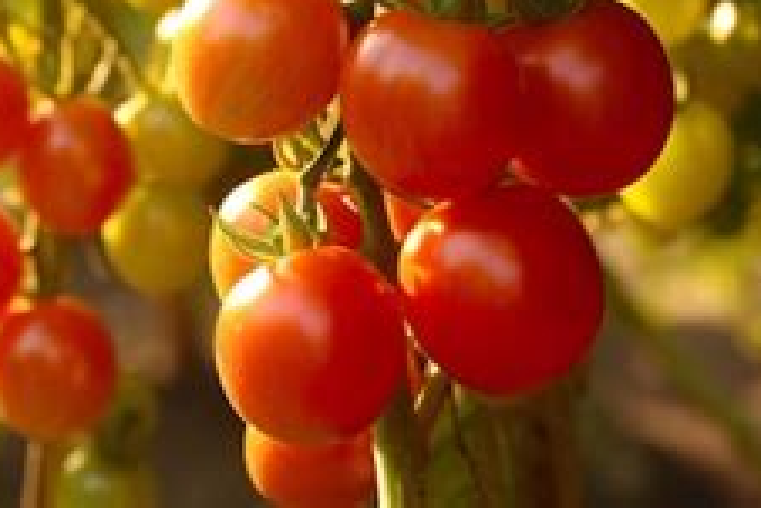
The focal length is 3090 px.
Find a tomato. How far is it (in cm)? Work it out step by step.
Position in the image: (503, 291)
Edges: (439, 206), (567, 371)
Span in pixels = √((567 - 439)² + (371 - 206)²) = 209 px
True span ≈ 3.1 cm
Distance = focal length × true span / span in pixels = 3090 × 3.1 / 209 = 45.8 cm
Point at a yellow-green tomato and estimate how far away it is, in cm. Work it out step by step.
Position in the image: (685, 169)
Edges: (651, 223), (722, 116)
Span in pixels = √((722 - 651)² + (223 - 116)²) = 128 px
True span ≈ 2.5 cm
Distance = focal length × true span / span in pixels = 3090 × 2.5 / 128 = 60.4 cm
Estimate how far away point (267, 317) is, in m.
0.467
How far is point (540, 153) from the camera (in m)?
0.476
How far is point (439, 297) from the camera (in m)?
0.463
